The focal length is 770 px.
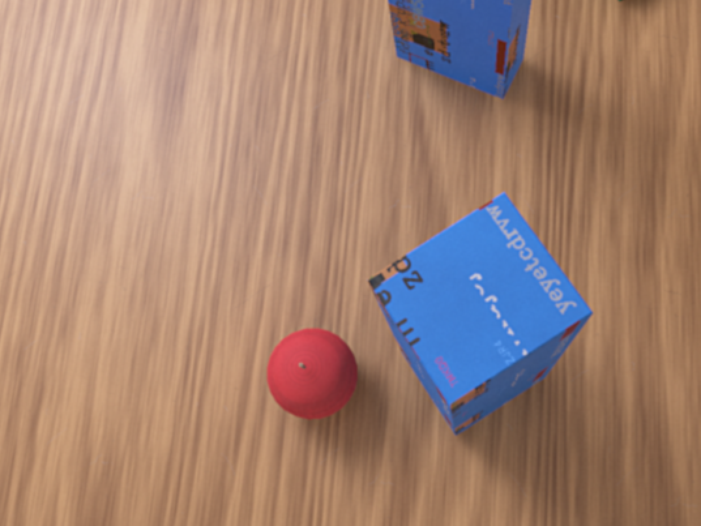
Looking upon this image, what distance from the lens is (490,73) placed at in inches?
21.79

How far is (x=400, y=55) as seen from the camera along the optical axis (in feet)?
1.955

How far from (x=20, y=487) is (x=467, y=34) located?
1.449 feet

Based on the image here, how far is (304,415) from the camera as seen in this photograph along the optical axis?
0.497 m

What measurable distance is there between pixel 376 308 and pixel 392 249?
0.147 feet

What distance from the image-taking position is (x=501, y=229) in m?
0.338

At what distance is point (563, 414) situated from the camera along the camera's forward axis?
20.05 inches

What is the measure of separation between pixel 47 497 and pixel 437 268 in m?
0.363

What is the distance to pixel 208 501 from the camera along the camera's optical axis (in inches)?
20.77

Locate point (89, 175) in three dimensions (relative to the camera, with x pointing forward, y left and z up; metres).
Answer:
(0.611, 0.201, 0.067)

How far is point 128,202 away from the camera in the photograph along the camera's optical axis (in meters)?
0.599

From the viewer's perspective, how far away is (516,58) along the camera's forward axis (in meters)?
0.556

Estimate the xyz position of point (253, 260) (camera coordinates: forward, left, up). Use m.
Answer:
(0.572, 0.071, 0.002)

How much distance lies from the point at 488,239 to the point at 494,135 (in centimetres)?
25.4
